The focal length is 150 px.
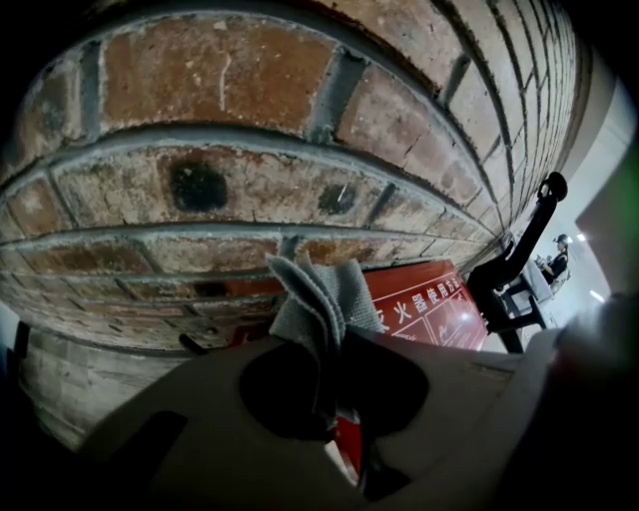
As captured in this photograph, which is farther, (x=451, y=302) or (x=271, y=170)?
(x=451, y=302)

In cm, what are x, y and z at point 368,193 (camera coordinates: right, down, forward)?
(3.4, -4.5, 10.6)

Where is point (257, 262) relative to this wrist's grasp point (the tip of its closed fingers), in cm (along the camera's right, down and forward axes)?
(-6.7, -4.4, 1.8)

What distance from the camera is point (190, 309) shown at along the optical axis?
154 mm

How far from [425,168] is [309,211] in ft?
0.34

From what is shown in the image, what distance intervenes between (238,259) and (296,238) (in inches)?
2.08

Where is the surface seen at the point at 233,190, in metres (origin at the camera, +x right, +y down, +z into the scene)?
(-0.050, -0.035, 0.073)

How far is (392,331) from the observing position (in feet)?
0.43

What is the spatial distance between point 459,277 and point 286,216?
37.1cm

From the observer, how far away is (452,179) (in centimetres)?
11.9

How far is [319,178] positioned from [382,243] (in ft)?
0.39

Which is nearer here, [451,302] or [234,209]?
[234,209]

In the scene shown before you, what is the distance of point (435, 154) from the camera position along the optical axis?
0.298 feet

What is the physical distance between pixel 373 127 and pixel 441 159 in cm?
7.8

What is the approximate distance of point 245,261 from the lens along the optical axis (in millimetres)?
122

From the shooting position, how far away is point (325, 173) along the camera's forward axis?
0.08 meters

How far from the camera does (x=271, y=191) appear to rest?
0.269ft

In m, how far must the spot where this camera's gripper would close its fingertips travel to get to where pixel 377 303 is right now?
0.06

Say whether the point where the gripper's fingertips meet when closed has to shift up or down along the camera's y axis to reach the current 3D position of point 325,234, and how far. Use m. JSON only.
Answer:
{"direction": "up", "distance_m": 0.069}

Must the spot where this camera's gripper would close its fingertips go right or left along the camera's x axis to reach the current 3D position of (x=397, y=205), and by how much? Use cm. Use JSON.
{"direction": "right", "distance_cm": 6.0}

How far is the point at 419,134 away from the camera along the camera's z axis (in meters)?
0.07

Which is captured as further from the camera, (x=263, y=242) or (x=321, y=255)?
(x=321, y=255)

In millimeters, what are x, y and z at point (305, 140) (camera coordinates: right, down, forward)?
(-9, -57, 66)

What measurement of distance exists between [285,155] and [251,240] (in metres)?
0.07

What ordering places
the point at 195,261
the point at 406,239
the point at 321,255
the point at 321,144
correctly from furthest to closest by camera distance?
the point at 406,239, the point at 321,255, the point at 195,261, the point at 321,144

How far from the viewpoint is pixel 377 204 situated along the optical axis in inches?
4.67

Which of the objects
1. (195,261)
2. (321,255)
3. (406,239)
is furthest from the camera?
(406,239)
